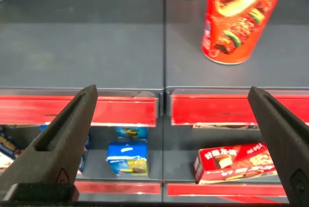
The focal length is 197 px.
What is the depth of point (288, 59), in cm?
26.1
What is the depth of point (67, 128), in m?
0.084
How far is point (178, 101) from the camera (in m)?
0.232
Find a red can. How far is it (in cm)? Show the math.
Pixel: (240, 23)
Opposite edges: (205, 20), (263, 28)
Size in the image = √((263 - 205)² + (28 - 20)²) = 59 px
Real size ≈ 6.6 cm
Distance from the camera = focal length · real size / size in the image = 197 · 6.6 / 59 = 22.0 cm
